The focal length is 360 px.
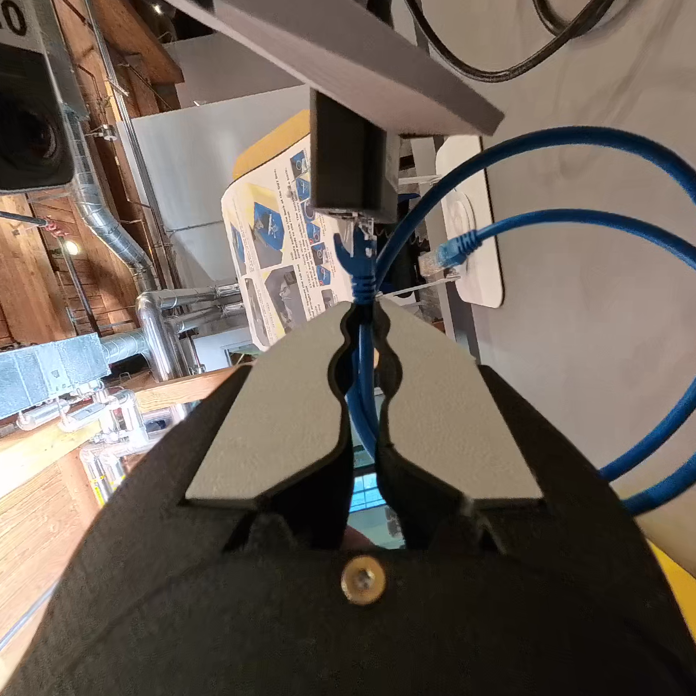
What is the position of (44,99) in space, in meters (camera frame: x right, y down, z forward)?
(-0.112, -0.093, 0.136)

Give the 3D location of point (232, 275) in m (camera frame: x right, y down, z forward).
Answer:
(-1.490, -0.967, 4.727)

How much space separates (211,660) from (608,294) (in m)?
0.297

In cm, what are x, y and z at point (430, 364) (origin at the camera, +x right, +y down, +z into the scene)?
(2.2, 0.4, 9.3)

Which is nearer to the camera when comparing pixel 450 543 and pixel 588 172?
pixel 450 543

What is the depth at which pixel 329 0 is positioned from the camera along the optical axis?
67mm

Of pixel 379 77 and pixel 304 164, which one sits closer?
pixel 379 77

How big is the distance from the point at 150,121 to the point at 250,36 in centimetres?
555.1

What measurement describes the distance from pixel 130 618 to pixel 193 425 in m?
0.036

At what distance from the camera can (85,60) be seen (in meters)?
4.176

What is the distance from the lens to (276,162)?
18.97 inches

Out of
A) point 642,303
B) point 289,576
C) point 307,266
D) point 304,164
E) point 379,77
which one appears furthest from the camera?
point 307,266

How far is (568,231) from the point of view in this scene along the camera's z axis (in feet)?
0.898

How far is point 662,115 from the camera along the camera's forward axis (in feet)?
0.574

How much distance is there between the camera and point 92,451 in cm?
285.6

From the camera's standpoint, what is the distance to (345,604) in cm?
4.9

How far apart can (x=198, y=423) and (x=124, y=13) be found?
7161mm

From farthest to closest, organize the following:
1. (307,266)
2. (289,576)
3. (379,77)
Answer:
1. (307,266)
2. (379,77)
3. (289,576)

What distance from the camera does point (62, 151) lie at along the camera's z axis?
0.475ft

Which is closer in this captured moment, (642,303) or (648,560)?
(648,560)

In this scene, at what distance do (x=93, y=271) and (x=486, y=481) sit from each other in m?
4.859

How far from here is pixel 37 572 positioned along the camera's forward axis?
279.3cm

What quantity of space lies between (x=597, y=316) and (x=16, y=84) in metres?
0.343
